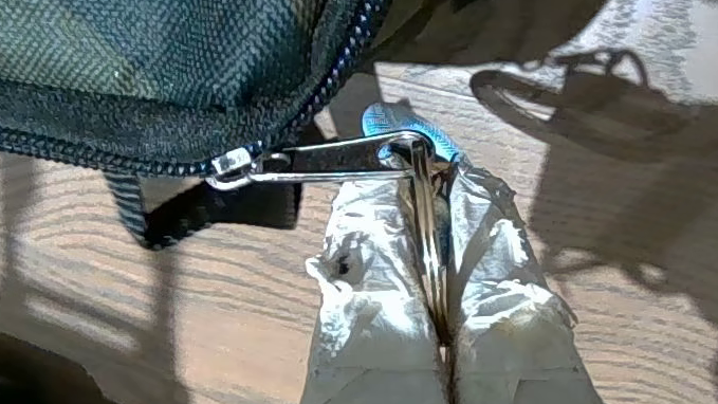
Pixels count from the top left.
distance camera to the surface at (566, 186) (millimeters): 259
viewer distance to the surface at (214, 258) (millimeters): 331
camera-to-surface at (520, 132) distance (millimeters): 258
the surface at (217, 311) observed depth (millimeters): 342
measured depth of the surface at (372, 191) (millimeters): 104
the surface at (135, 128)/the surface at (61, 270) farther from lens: surface at (61, 270)
